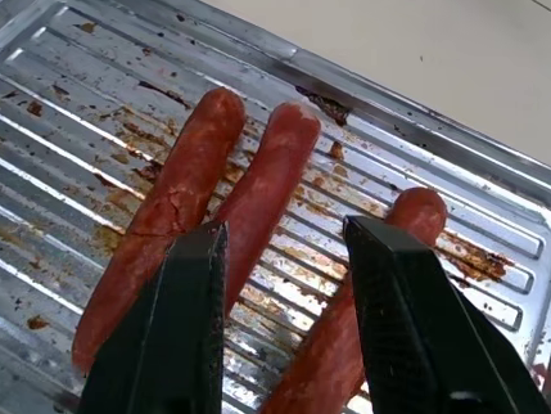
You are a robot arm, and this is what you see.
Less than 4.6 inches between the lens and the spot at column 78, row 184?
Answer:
no
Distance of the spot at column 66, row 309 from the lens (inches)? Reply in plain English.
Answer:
Its depth is about 5.6 inches.
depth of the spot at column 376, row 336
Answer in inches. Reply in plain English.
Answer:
3.1 inches from the camera.
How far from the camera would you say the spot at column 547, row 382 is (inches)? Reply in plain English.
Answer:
Somewhere near 5.7 inches.
